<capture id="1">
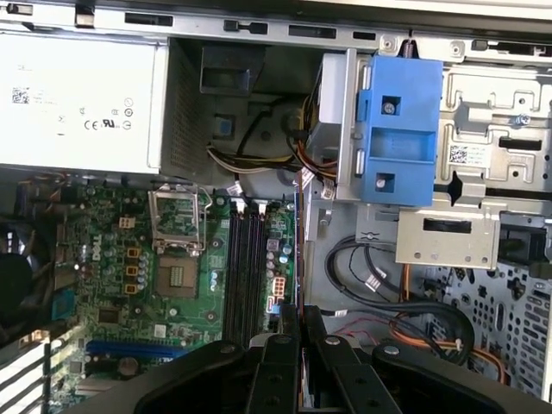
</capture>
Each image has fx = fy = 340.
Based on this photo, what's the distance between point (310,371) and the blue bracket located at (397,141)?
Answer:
Approx. 13.6 centimeters.
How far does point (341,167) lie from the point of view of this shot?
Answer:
Approx. 19.3 centimeters.
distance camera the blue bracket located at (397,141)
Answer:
Approx. 19.6 centimeters.
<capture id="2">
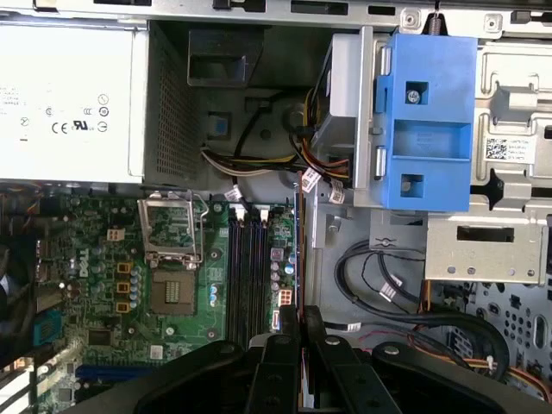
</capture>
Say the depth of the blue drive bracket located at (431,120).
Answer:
Approx. 15.7 centimeters.
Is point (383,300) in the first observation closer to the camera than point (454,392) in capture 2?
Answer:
No.
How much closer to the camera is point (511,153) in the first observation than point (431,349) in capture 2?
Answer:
9.2 centimeters.
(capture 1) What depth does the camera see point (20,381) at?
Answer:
Approx. 31.4 centimeters.
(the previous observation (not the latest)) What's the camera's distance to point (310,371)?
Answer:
Approx. 11.9 centimeters.
